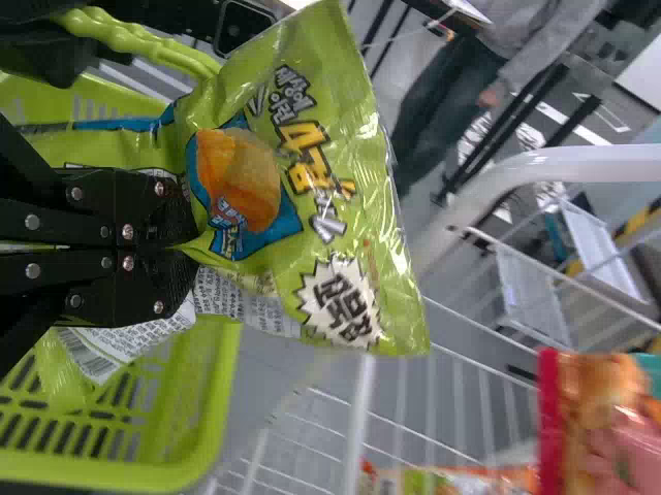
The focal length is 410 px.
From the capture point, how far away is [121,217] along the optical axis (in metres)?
0.122

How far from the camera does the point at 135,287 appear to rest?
128mm

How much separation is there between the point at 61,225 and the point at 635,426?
30.8 centimetres

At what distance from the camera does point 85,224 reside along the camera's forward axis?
0.110m

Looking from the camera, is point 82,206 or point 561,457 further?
point 561,457

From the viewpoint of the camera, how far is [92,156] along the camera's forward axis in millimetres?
149

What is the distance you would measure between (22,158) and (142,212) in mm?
37

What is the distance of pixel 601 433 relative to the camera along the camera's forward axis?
0.249 m

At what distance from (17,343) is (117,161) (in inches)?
2.95

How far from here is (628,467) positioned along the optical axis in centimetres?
23.1

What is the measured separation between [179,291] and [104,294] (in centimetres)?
3.3

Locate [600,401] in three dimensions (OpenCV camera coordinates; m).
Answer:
(0.171, 0.101, 0.260)

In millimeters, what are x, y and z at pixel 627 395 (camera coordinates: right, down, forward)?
(185, 96, 255)

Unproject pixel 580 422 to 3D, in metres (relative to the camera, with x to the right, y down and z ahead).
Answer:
(0.159, 0.115, 0.261)

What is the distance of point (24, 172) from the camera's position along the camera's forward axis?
0.096 m

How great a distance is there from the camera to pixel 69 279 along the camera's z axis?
0.107 m

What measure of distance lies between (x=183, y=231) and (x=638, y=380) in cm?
29.1

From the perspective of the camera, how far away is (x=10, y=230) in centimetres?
9.1

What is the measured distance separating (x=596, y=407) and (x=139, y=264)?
28.3 centimetres

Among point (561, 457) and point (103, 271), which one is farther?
point (561, 457)
